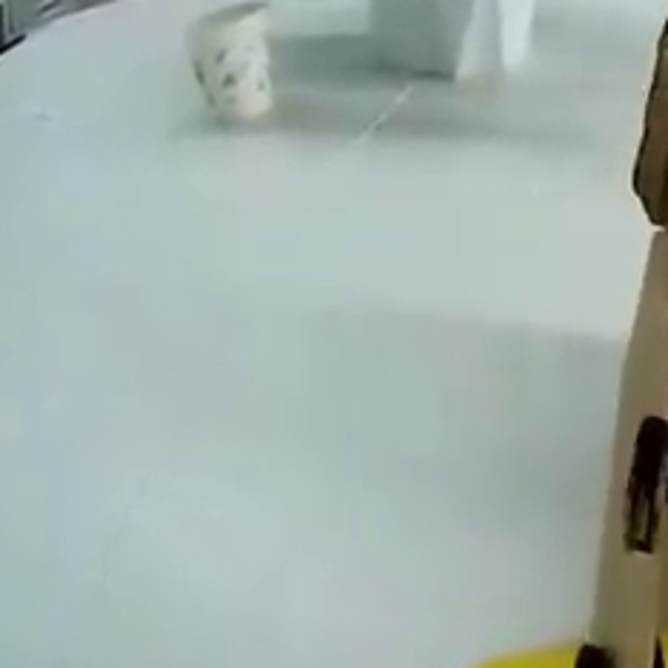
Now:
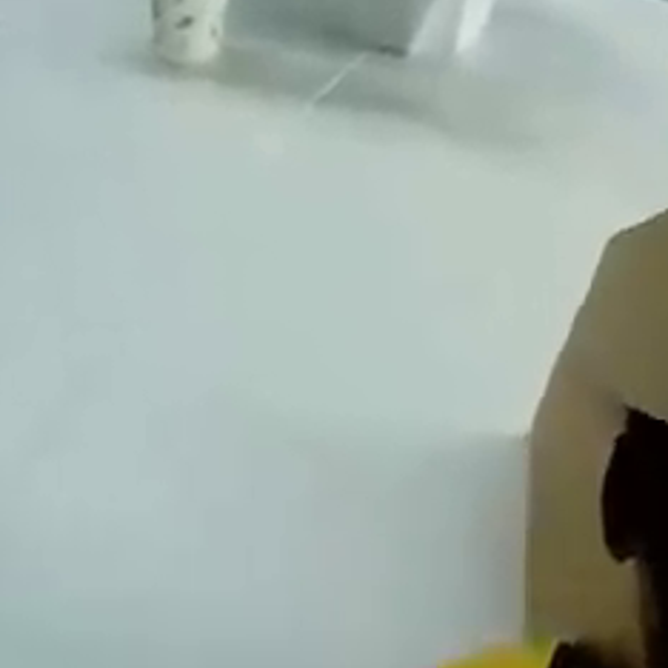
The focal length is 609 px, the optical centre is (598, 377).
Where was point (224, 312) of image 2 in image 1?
[297, 345]
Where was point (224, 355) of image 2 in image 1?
[299, 384]
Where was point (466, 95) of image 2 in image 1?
[517, 107]
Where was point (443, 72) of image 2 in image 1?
[494, 88]
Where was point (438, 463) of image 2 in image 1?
[513, 465]
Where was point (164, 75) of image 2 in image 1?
[218, 133]
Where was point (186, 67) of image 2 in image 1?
[241, 122]
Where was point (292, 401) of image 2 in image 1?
[367, 419]
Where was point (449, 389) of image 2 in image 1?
[521, 392]
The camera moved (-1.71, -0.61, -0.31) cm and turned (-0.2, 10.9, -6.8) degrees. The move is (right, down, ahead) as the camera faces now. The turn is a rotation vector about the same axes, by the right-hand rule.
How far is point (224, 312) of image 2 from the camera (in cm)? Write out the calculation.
Match in image 1: (297, 345)
Lens distortion: too large to triangulate
Estimated depth ≈ 21.0 cm
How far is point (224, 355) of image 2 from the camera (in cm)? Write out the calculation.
Match in image 1: (299, 384)
Lens distortion: too large to triangulate
Estimated depth ≈ 19.8 cm
